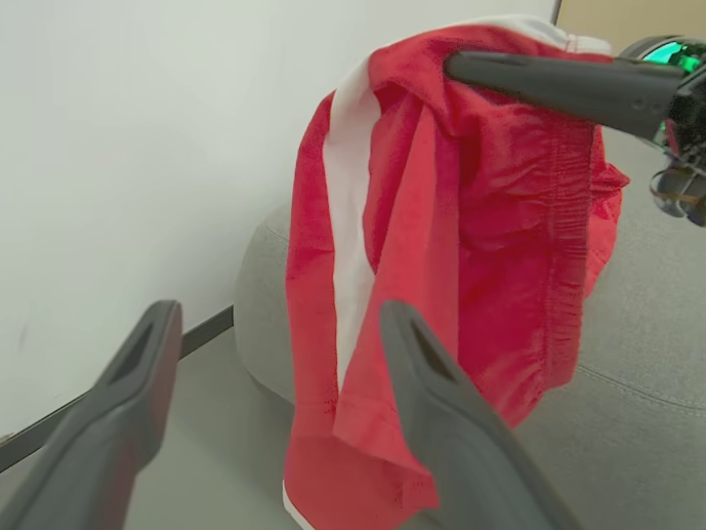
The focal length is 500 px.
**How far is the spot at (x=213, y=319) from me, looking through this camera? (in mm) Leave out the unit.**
876

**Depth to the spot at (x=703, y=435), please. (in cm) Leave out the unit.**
38.9

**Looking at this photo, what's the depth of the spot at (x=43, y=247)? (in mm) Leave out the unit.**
567

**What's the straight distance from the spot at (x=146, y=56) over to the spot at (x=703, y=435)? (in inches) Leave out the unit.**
26.0

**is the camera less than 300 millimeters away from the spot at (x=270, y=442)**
No

